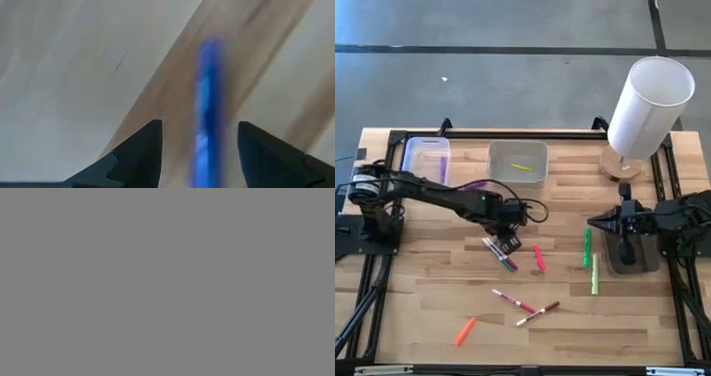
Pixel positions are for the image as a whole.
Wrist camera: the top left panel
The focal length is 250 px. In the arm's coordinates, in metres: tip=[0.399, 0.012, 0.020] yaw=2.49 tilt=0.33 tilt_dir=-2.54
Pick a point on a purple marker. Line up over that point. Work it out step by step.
Purple marker: pixel (207, 119)
Where the gripper would land: (201, 130)
Offset right in the picture ≈ 0.004 m
Offset up in the picture ≈ 0.005 m
Picture right, in the arm's axes = (cos(yaw), sin(yaw)) = (cos(2.49), sin(2.49)) = (-0.795, 0.606)
Picture up, in the arm's axes = (-sin(yaw), cos(yaw)) = (-0.606, -0.795)
Move = offset right × picture right + offset up × picture up = 0.004 × (-0.795, 0.606) + 0.005 × (-0.606, -0.795) = (-0.006, -0.002) m
Goal = tip + move = (0.399, 0.012) + (-0.006, -0.002) = (0.393, 0.010) m
Distance to move = √((-0.006)² + (-0.002)²) = 0.006 m
Lined up before moving (within 0.02 m)? 0.006 < 0.02, so yes
